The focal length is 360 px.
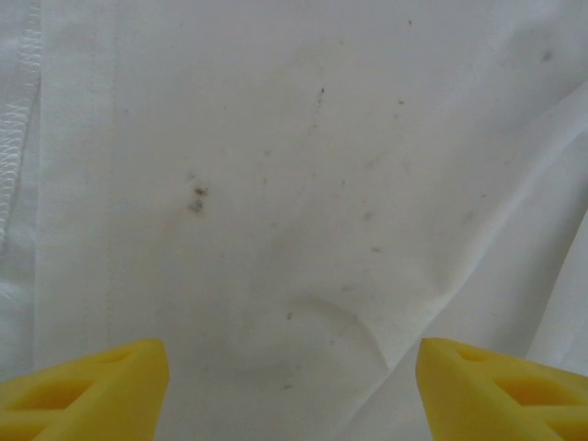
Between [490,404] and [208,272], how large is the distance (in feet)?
0.299

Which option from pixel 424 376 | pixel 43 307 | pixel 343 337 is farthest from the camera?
pixel 343 337

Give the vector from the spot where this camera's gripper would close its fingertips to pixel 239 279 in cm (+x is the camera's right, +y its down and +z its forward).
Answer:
(-1.8, -1.5, 3.6)

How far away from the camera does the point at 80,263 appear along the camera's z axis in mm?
117

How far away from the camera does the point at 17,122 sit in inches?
4.48

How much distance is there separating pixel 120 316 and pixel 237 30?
4.27 inches

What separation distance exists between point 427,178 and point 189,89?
0.098 m

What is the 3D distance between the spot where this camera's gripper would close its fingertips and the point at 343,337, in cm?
4.9

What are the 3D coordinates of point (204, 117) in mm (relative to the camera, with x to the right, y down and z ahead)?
(-30, -37, 127)

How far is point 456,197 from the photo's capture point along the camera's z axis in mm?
150

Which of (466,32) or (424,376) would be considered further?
(466,32)

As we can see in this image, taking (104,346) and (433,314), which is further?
(433,314)

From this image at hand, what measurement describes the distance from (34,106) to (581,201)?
225mm

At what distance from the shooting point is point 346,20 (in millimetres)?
141

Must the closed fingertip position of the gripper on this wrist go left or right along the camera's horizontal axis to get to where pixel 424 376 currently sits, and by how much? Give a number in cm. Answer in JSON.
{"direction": "right", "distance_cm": 3.3}

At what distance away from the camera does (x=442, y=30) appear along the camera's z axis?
0.494ft

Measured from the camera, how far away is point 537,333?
0.157 meters

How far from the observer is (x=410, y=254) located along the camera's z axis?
144 mm

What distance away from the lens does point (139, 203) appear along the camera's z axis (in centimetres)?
12.2

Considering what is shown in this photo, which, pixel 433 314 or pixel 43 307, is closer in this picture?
pixel 43 307

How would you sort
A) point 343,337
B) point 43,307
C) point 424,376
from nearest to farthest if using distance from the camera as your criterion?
point 424,376
point 43,307
point 343,337

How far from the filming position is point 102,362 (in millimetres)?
77

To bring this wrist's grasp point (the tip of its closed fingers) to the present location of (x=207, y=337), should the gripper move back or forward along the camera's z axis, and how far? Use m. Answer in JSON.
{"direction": "forward", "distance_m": 0.033}

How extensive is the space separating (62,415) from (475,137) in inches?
6.48

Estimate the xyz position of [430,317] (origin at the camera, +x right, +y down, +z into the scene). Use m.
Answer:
(0.057, 0.039, 0.145)

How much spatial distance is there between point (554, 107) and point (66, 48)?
20.0 centimetres

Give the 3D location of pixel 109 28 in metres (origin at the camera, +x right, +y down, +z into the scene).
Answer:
(-0.061, -0.066, 0.121)
